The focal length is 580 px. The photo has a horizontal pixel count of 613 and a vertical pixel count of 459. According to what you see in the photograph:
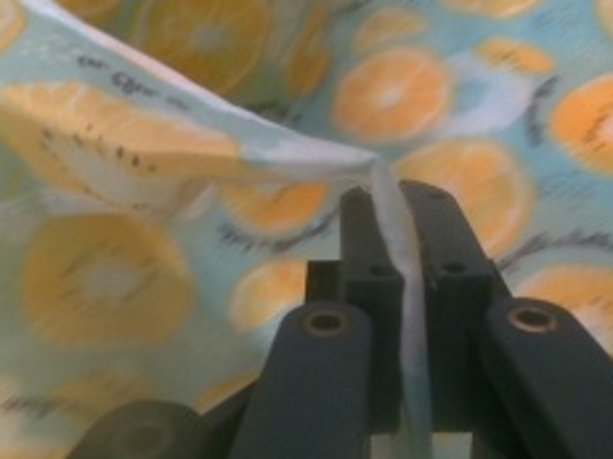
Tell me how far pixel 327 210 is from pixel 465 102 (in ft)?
0.221

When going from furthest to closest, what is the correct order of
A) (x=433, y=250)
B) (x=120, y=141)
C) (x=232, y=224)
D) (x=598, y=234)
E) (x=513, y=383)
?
(x=232, y=224) → (x=598, y=234) → (x=120, y=141) → (x=433, y=250) → (x=513, y=383)

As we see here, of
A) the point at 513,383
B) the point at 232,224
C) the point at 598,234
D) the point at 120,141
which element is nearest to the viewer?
the point at 513,383

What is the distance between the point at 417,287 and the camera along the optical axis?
0.267 feet

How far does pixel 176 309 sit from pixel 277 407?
136mm

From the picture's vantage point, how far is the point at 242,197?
205mm

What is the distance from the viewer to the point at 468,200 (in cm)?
19.0

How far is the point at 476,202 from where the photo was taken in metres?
0.188

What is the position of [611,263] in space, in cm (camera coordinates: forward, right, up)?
(16.3, 8.9, -1.0)

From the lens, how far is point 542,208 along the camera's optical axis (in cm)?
17.9

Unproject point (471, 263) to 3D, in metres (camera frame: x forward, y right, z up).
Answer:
(0.080, 0.023, -0.005)

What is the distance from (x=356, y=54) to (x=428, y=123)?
5.3 centimetres

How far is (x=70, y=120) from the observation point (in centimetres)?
11.3

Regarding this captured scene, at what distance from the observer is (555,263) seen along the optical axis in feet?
0.554

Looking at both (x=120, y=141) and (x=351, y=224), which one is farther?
(x=120, y=141)

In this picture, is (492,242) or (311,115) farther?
(311,115)

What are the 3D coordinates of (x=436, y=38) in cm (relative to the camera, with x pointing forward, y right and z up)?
(23.2, 5.4, 7.9)

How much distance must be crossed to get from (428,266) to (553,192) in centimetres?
11.9

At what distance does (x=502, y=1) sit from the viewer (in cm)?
23.1

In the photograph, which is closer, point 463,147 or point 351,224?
point 351,224

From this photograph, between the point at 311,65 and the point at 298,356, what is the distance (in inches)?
7.41

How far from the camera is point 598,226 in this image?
17.0 centimetres
